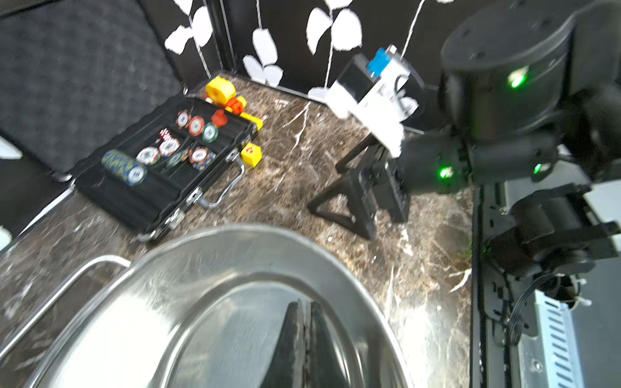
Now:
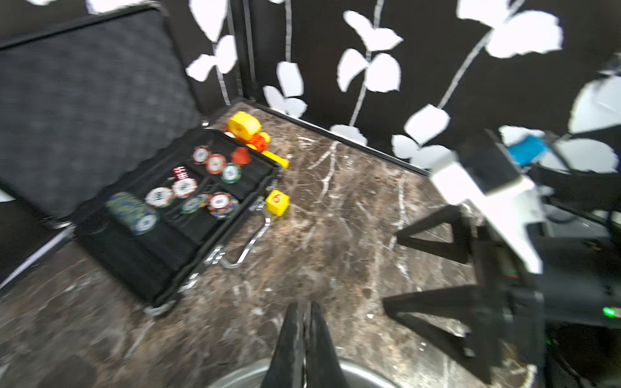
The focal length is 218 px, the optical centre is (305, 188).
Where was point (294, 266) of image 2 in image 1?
[266, 205]
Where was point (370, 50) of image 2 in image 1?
[331, 9]
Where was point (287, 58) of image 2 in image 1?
[259, 26]
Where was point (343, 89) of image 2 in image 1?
[313, 52]
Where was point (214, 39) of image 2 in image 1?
[189, 11]
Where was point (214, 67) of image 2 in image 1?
[192, 39]
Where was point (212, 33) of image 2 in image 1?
[186, 5]
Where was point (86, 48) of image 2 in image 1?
[67, 19]
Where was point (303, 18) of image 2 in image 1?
out of view
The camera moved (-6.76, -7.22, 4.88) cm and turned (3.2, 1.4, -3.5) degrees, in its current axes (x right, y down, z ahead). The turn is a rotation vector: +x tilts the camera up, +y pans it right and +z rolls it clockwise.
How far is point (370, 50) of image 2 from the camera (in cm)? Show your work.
Same point in image 1: (331, 9)
Lens distortion: small, but non-square pixels can throw off triangulation
Estimated depth ≈ 45.4 cm
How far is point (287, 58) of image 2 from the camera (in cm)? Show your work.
Same point in image 1: (259, 26)
Lens distortion: small, but non-square pixels can throw off triangulation
Estimated depth ≈ 54.7 cm
